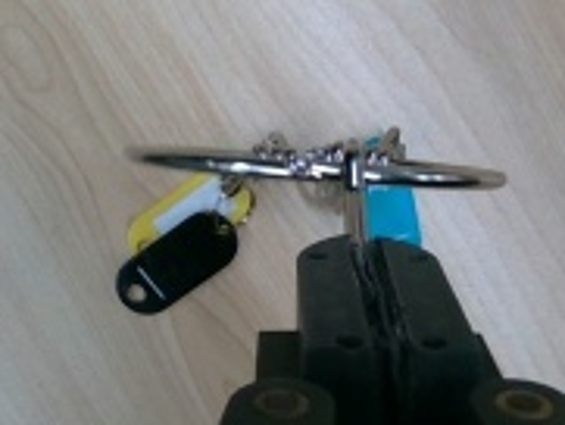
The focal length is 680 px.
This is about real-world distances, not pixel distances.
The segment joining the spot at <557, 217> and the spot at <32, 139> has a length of 186 millimeters.
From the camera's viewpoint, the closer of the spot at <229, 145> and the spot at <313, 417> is the spot at <313, 417>.
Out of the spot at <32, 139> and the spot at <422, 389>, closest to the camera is the spot at <422, 389>.
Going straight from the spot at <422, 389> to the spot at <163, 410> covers 183 millimeters.
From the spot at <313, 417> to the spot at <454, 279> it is 184 millimeters.
